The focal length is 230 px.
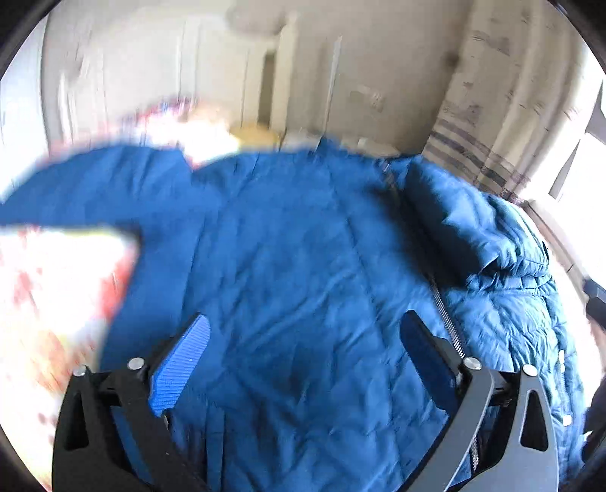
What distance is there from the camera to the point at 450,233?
0.638 feet

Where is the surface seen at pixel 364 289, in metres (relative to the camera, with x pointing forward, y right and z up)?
(0.175, 0.047, -0.031)

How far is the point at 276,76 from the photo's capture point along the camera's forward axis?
0.79 meters

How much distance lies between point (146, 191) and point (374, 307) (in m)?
0.23

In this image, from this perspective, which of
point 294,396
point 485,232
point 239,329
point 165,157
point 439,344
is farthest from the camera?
point 165,157

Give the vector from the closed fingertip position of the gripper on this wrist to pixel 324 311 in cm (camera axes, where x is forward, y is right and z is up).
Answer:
(2.6, 1.4, -0.7)

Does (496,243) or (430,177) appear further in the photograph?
(430,177)

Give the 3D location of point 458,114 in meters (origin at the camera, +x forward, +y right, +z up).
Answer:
(0.625, 0.580, 0.512)

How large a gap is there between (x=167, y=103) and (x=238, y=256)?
0.88 metres

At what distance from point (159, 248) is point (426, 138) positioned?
1.24 metres

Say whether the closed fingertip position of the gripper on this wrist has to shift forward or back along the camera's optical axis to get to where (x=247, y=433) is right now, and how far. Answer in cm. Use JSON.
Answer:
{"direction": "back", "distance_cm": 3.7}

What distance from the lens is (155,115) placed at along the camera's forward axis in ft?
1.96

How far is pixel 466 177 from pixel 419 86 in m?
0.51

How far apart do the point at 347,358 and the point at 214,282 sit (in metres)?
0.11

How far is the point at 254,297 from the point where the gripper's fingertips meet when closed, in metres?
0.04

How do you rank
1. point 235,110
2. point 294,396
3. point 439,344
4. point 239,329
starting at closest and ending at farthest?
point 439,344
point 294,396
point 239,329
point 235,110

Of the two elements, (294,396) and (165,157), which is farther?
(165,157)

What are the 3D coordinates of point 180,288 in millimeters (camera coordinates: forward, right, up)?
(151, -90, -28)

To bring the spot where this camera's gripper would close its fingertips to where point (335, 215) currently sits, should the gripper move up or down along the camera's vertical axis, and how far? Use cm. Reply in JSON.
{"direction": "up", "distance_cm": 7.1}

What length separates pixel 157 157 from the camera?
216 mm

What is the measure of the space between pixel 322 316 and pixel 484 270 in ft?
0.57

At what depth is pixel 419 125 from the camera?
0.94m

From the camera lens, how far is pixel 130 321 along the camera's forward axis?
121 mm

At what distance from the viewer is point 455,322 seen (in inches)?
6.19

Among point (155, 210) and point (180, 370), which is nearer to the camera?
point (180, 370)

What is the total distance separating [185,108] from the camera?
68.9 centimetres

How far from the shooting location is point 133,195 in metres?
0.18
